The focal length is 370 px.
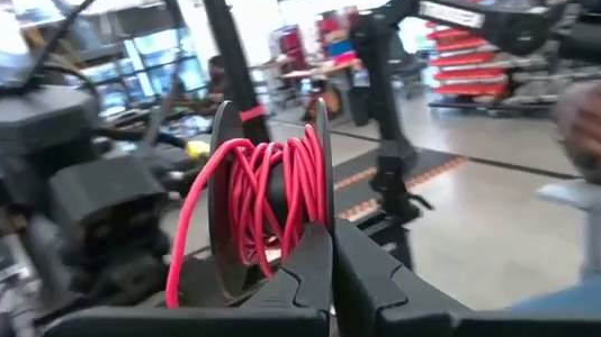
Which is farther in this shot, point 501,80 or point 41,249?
point 501,80

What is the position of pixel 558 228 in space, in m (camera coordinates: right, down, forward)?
(1.302, 0.304, 1.824)

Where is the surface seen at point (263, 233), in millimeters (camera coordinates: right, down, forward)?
(-12, 22, 122)

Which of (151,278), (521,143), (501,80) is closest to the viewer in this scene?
(151,278)

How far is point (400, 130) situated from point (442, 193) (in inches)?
78.78

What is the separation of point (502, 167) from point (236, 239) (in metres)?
2.924

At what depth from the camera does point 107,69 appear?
4.840 m

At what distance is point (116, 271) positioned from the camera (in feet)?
0.660

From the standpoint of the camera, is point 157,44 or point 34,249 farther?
point 157,44

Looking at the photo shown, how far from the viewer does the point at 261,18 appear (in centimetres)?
561.3

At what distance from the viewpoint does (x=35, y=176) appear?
0.212 m

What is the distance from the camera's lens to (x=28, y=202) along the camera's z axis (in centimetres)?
21.7

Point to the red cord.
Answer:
(263,187)

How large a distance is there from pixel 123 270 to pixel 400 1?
55.9 centimetres

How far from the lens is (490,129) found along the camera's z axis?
343.3cm

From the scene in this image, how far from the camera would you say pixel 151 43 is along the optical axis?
490.1 cm

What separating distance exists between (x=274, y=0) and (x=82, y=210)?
5981mm

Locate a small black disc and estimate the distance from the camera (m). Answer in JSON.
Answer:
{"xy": [222, 228], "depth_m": 0.120}

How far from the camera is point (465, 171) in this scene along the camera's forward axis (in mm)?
2761
